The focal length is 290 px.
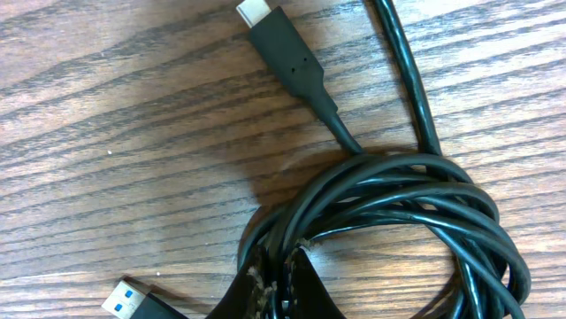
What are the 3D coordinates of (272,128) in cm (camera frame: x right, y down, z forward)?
(-0.4, -1.1, 9.7)

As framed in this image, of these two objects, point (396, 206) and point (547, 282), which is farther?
point (547, 282)

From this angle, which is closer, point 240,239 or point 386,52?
point 386,52

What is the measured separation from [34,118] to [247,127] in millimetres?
72

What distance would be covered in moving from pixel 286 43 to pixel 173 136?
0.05 m

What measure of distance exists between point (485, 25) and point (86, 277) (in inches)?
7.05

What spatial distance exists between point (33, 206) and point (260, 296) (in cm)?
10.5

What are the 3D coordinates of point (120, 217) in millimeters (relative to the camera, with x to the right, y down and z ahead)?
(-65, 23, 113)

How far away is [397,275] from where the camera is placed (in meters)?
0.12

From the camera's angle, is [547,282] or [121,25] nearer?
[121,25]

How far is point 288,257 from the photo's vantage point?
86 mm

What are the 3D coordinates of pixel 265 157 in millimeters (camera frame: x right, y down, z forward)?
(-7, -1, 102)

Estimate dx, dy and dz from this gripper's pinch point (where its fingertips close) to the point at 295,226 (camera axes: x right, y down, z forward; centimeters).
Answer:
(0.5, -1.2, 0.1)

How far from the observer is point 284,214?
0.10m

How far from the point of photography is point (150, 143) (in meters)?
0.10

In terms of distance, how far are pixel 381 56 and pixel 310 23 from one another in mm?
24

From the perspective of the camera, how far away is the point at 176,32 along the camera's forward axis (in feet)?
0.28

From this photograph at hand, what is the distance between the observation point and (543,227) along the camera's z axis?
11.4 cm

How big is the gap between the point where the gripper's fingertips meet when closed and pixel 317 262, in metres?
0.03

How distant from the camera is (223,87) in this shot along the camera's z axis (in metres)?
0.09

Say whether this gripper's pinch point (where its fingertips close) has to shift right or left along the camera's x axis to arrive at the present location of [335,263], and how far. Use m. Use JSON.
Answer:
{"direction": "right", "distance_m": 0.023}

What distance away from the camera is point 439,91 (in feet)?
0.30

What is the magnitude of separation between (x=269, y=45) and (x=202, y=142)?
0.131 feet

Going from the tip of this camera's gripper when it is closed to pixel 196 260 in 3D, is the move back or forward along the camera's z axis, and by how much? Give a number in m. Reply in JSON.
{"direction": "forward", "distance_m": 0.027}

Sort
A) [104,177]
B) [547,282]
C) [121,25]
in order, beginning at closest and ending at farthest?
[121,25]
[104,177]
[547,282]

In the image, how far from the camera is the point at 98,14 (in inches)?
3.26

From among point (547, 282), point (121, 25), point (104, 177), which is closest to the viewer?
point (121, 25)
